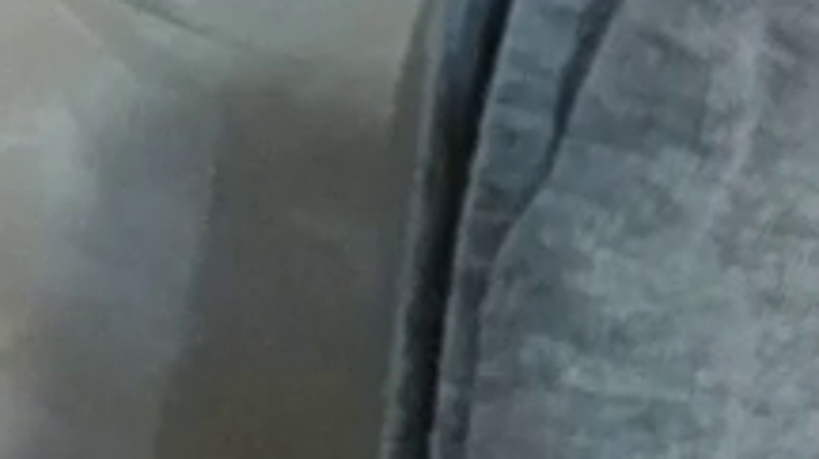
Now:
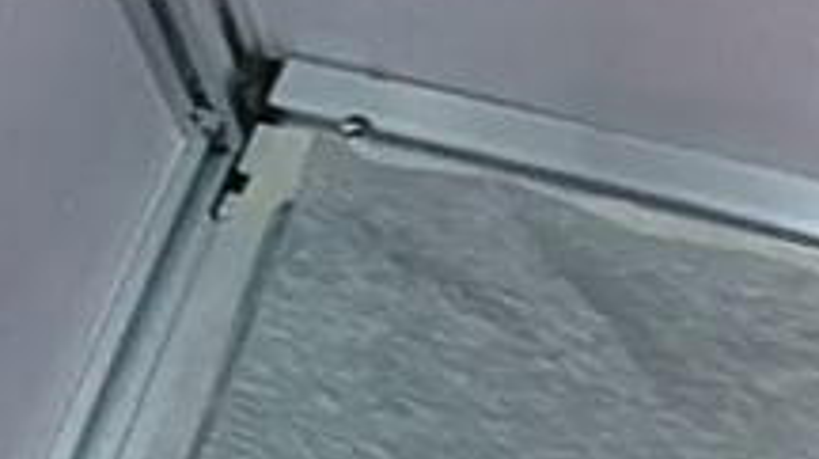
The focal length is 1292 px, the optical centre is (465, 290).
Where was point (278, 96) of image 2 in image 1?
out of view
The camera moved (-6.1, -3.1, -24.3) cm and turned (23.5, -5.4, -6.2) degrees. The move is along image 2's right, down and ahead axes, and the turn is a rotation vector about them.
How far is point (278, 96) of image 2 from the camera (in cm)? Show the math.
Same point in image 1: out of view, so can't triangulate
Depth ~ 45.8 cm
